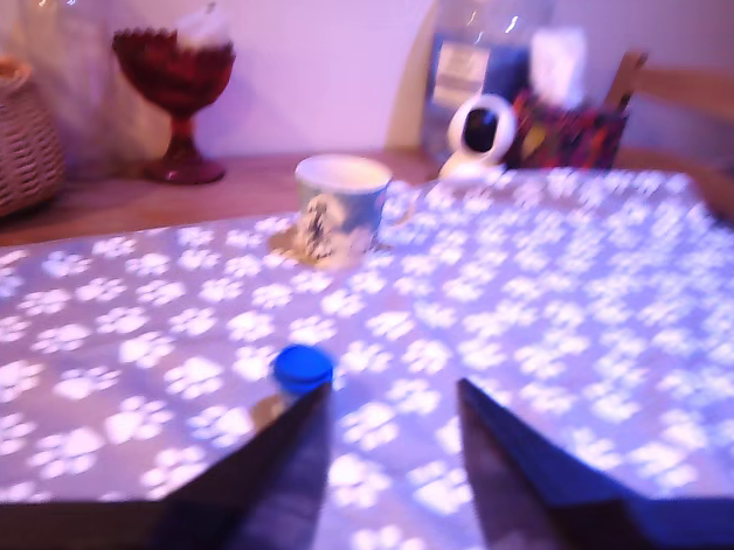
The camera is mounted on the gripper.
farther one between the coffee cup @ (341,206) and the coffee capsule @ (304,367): The coffee cup
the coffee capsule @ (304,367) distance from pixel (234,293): 5.9 inches
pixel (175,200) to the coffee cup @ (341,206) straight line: 8.8 inches
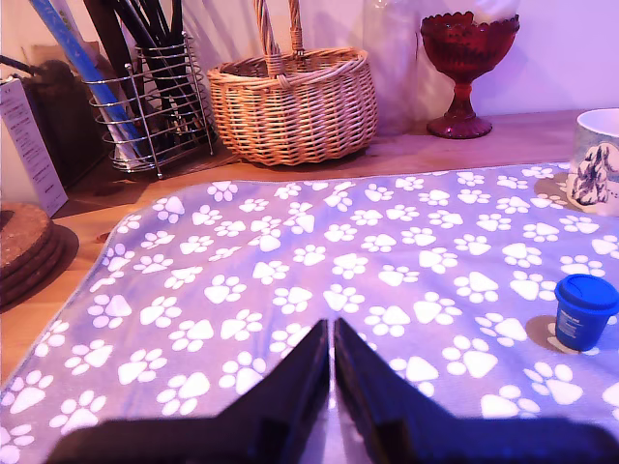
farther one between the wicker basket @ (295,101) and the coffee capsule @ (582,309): The wicker basket
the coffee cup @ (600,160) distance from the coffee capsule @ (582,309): 7.8 inches
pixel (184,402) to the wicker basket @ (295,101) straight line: 14.2 inches
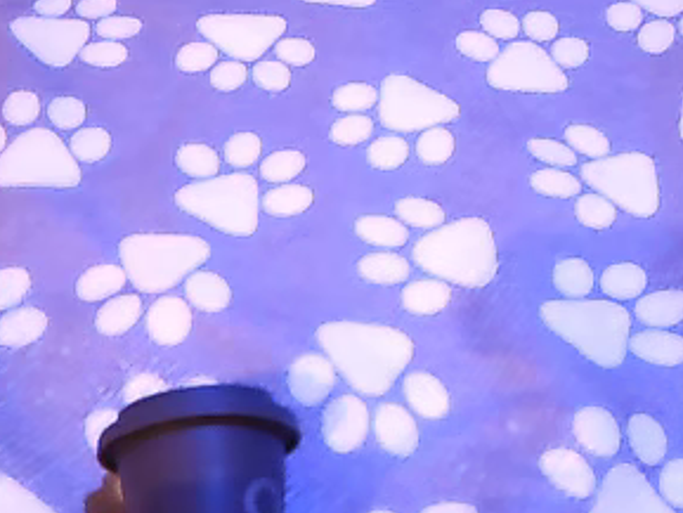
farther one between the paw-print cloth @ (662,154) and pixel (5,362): The paw-print cloth @ (662,154)
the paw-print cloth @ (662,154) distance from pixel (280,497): 5.5 inches
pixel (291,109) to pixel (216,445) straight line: 4.6 inches
